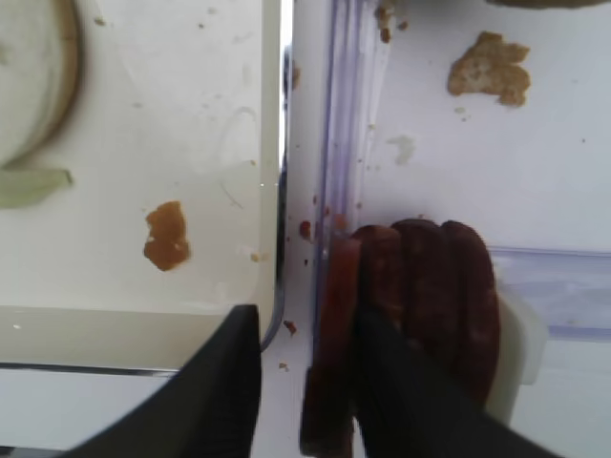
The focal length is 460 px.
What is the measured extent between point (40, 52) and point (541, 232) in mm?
174

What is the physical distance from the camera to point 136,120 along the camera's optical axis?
15.8 centimetres

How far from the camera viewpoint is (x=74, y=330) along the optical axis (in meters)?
0.17

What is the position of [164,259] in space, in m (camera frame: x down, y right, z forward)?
(0.016, -0.053, 0.172)

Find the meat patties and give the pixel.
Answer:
(334,352)

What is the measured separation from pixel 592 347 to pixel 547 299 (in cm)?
2.9

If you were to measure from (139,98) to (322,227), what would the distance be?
3.00 inches

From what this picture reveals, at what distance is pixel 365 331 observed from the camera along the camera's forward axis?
103 millimetres

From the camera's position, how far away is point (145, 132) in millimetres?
159

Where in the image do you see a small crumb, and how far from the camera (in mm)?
(165,235), 170 mm

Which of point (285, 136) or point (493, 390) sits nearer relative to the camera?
point (493, 390)

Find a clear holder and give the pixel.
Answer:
(536, 296)

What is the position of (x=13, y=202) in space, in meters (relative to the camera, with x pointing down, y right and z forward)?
(-0.004, -0.098, 0.157)

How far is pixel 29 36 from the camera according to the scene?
138mm

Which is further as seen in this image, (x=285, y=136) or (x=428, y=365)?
(x=285, y=136)

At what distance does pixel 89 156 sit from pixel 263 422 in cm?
12.6

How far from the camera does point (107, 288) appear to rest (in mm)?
177

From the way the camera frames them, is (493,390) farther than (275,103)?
No

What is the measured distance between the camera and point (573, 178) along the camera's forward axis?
16.2cm

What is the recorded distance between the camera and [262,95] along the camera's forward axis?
6.12 inches
